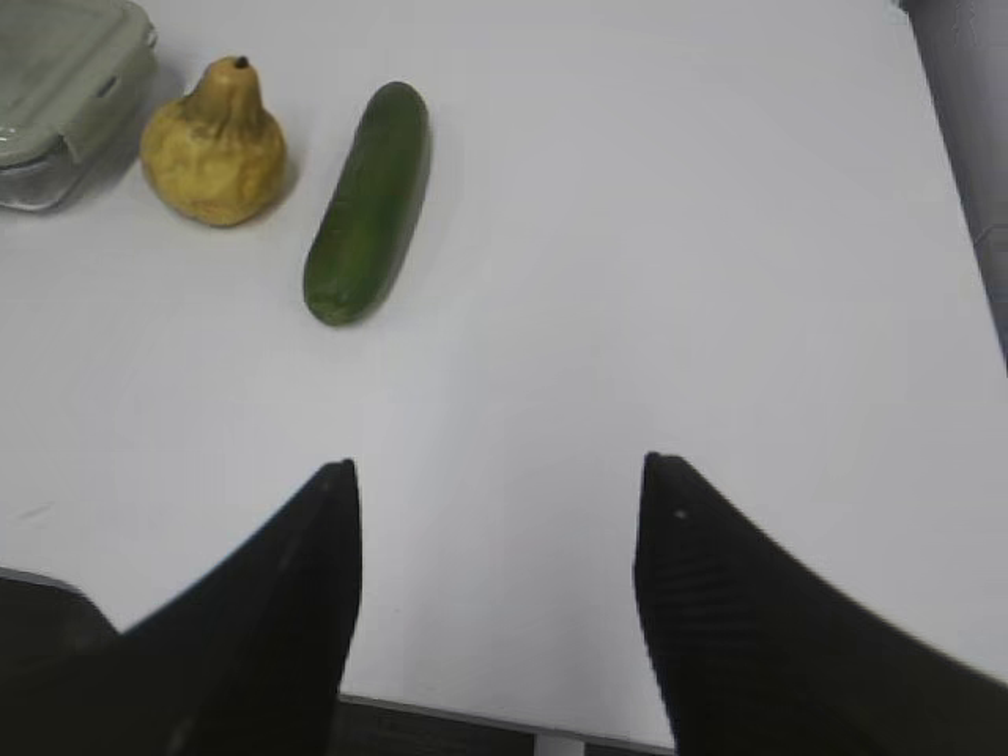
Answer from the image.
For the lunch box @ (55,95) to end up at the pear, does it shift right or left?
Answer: right
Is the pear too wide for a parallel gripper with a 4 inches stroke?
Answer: no
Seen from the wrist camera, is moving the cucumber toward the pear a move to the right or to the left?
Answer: left
